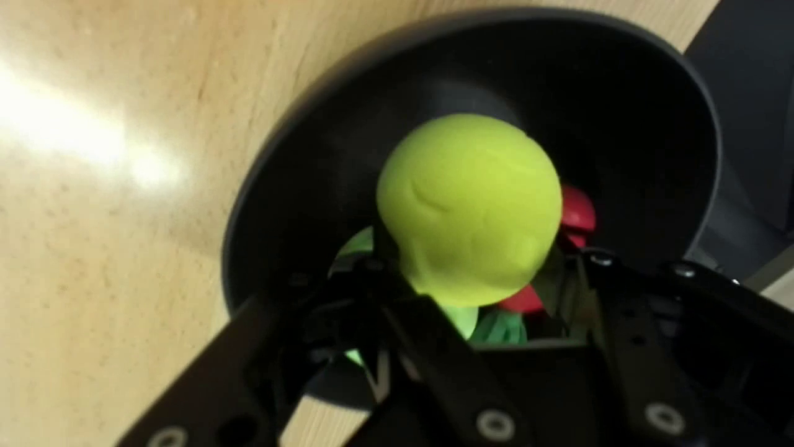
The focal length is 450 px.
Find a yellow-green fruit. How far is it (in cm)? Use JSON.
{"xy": [469, 186], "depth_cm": 13.2}
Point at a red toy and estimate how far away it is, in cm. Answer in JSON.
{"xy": [578, 208], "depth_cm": 19.3}
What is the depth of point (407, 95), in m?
0.178
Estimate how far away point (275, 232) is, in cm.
16.3
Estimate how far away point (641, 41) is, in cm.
13.4
